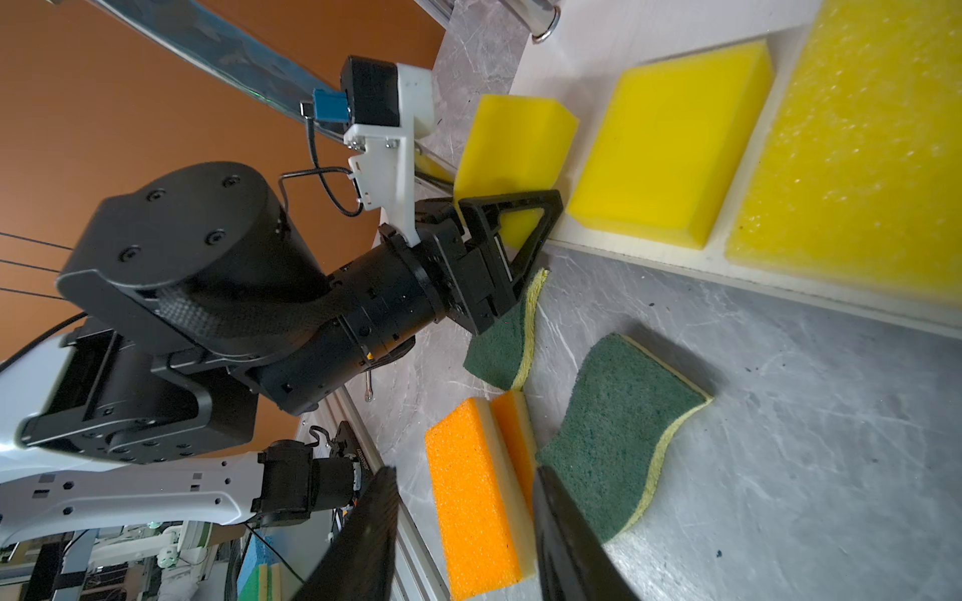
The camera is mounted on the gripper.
Approach-axis distance from fingertips to the green-topped sponge near <633, 399>, please. Round it.
Answer: Around 4 inches
how far sideways is the green-topped sponge near <633, 399> from the tool tip
Round it.
Answer: 4 inches to the right
